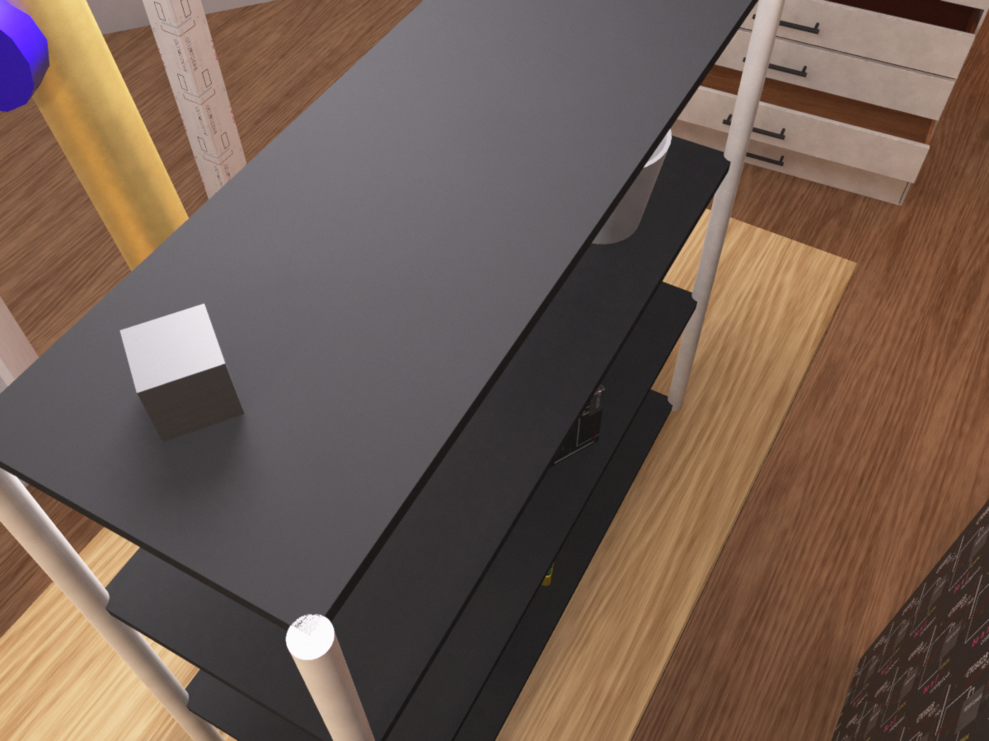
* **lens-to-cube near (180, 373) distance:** 35.7 cm.
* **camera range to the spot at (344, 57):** 296.6 cm.
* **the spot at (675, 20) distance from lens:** 55.8 cm.
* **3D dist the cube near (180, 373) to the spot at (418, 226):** 14.4 cm.
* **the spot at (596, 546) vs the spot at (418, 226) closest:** The spot at (418, 226).
